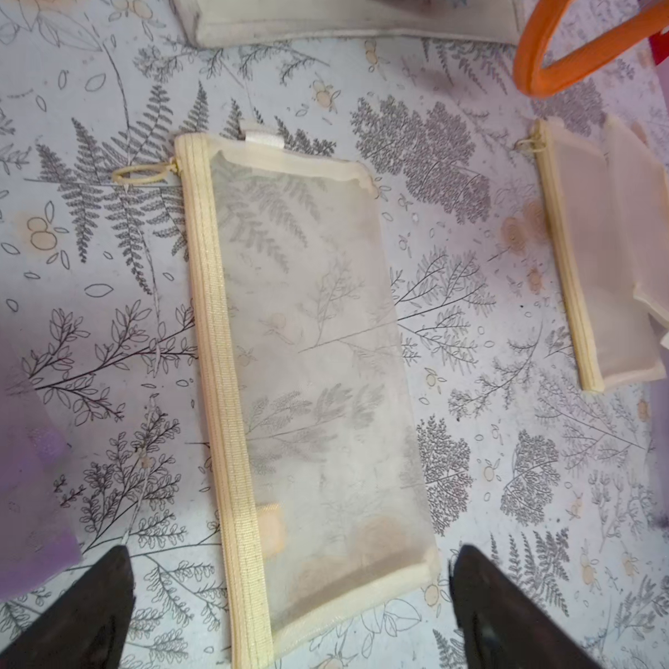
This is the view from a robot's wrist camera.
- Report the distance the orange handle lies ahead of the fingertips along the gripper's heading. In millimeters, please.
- ~187 millimetres
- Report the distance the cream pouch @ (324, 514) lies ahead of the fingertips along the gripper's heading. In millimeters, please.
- ~70 millimetres
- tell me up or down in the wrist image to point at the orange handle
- up
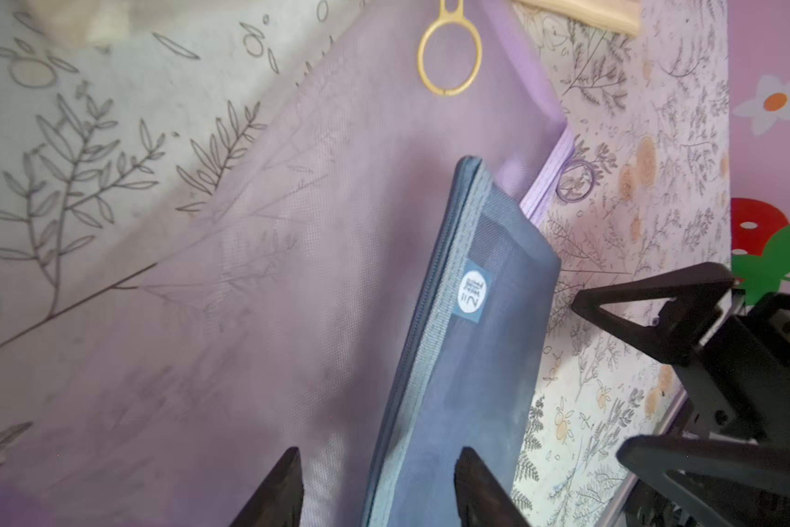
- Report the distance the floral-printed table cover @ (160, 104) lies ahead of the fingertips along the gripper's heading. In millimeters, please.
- ~39 millimetres
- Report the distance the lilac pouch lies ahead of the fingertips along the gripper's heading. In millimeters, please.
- ~20 millimetres
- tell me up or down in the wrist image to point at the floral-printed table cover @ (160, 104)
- up
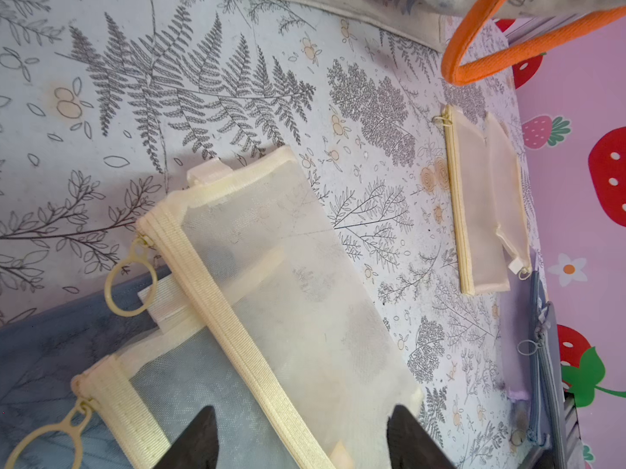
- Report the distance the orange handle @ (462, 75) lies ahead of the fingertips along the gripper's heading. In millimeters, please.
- ~215 millimetres
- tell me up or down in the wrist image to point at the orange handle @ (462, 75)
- up
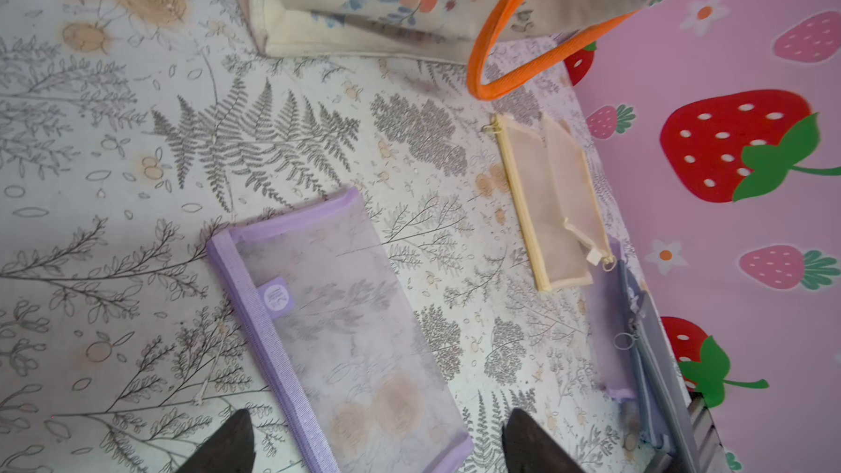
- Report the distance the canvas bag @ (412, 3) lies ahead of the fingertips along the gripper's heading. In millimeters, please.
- ~244 millimetres
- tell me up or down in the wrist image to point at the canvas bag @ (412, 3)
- up
